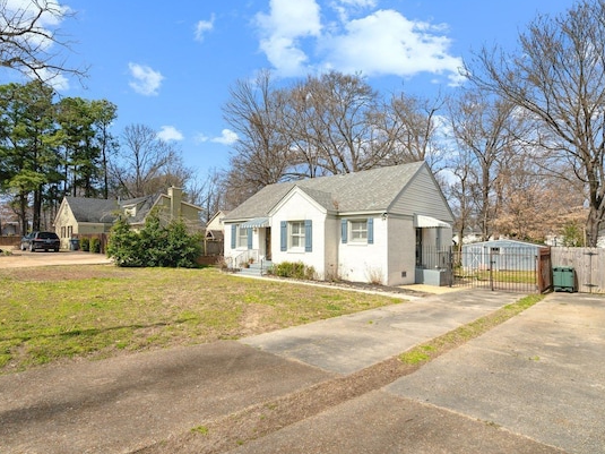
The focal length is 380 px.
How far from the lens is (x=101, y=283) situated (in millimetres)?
13131

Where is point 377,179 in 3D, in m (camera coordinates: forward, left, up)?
(19.02, -3.74, 2.38)

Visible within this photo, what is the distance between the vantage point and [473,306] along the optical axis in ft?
37.1

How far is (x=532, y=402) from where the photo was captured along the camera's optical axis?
4449 mm

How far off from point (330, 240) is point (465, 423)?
523 inches

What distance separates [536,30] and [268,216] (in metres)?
15.3

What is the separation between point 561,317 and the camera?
971 cm

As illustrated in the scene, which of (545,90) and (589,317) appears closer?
(589,317)

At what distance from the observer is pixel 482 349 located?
6684 millimetres

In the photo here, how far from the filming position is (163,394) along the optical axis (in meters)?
4.37

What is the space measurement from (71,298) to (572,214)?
123ft

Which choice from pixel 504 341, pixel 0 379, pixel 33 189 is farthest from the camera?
pixel 33 189

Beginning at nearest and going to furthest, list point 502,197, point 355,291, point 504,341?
point 504,341 → point 355,291 → point 502,197

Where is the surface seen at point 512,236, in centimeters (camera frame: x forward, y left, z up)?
(3657, -2020, -86)

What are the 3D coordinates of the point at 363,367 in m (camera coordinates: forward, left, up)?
(5.54, -0.89, -2.05)

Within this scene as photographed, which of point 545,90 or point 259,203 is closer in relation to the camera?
point 545,90

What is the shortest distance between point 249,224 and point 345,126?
17.4 meters

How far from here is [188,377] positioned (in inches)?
195

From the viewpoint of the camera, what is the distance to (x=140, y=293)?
11211 mm

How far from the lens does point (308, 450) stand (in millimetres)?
3315

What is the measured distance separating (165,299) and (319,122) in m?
26.7

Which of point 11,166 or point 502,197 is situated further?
point 11,166

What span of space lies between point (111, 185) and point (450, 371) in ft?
186
